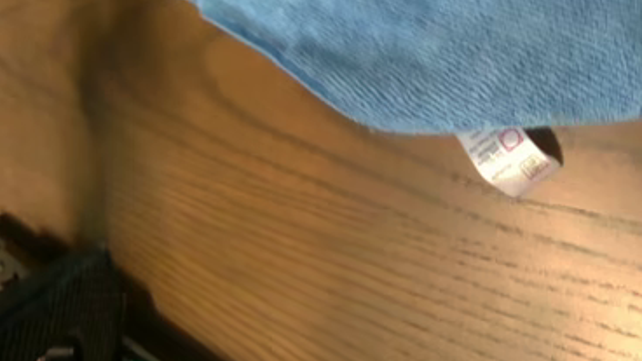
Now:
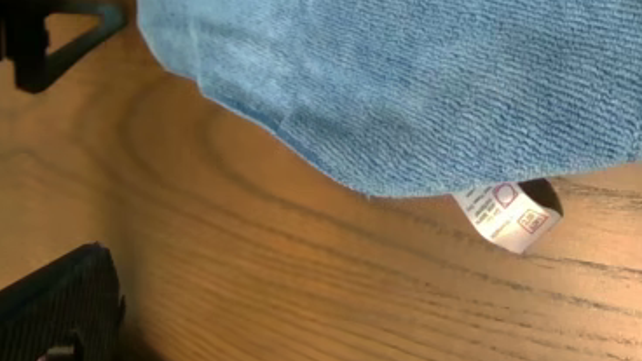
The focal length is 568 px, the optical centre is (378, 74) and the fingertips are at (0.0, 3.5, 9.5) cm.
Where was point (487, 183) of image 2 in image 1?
[496, 126]
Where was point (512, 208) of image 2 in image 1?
[515, 152]
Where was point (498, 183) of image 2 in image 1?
[505, 127]
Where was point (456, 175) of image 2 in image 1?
[466, 115]
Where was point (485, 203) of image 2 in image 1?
[489, 145]
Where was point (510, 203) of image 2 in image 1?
[514, 147]
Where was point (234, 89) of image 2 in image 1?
[237, 15]
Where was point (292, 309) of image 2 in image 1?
[271, 236]
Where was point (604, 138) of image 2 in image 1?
[621, 92]
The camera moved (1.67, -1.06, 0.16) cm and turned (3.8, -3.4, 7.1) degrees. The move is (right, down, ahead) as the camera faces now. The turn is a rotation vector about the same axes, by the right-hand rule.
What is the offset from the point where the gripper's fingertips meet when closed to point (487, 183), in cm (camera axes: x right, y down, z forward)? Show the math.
Match in image 1: (496, 126)
Lens distortion: small
Corrected for the turn = (496, 126) rotated by (-3.8, 3.4, -7.1) degrees = (541, 148)
Parallax in x = 541 - 487 = 54 px
Pixels from centre = 541 - 378 = 163 px
Depth = (focal length × move right - pixels from centre × move ahead) / parallax = (568 × 1.67 - 163 × 0.16) / 54 = (948.56 - 26.08) / 54 = 922.48 / 54 = 17.1 cm
Right of the camera = (x - centre x) × depth / focal length = (487 - 378) × 17.1 / 568 = 3.3 cm
Down from the camera = (y - centre y) × depth / focal length = (183 - 74) × 17.1 / 568 = 3.3 cm
Offset = (right, down, depth) - fingertips = (3.3, 3.3, 17.1) - (0.0, 3.5, 9.5) = (3.3, -0.2, 7.6) cm
Between the fingers? no
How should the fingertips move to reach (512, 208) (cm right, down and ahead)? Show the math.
Match in image 1: (515, 152)
Lens distortion: small
Corrected for the turn = (515, 152) rotated by (-3.8, 3.4, -7.1) degrees = (564, 172)
Parallax in x = 564 - 512 = 52 px
Pixels from centre = 564 - 378 = 186 px
Depth = (focal length × move right - pixels from centre × move ahead) / parallax = (568 × 1.67 - 186 × 0.16) / 52 = (948.56 - 29.76) / 52 = 918.8 / 52 = 17.7 cm
Right of the camera = (x - centre x) × depth / focal length = (512 - 378) × 17.7 / 568 = 4.2 cm
Down from the camera = (y - centre y) × depth / focal length = (208 - 74) × 17.7 / 568 = 4.2 cm
Offset = (right, down, depth) - fingertips = (4.2, 4.2, 17.7) - (0.0, 3.5, 9.5) = (4.2, 0.7, 8.2) cm
Between the fingers? no
